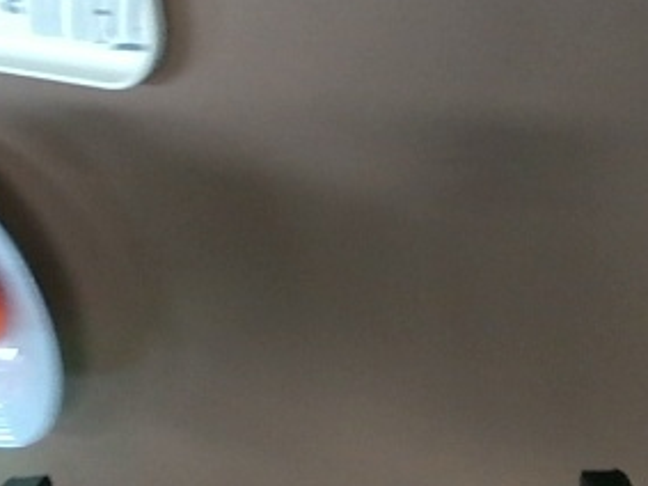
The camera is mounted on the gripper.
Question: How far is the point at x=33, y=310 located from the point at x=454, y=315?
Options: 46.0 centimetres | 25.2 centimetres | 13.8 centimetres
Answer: 25.2 centimetres

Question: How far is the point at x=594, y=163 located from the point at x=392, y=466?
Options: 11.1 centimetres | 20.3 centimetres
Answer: 20.3 centimetres

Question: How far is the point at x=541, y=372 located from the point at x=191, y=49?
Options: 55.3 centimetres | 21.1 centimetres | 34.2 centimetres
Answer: 21.1 centimetres

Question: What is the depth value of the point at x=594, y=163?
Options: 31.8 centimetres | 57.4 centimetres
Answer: 31.8 centimetres

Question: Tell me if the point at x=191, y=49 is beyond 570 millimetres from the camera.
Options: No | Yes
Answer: No

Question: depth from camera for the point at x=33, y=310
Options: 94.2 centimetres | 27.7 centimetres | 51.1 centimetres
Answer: 51.1 centimetres

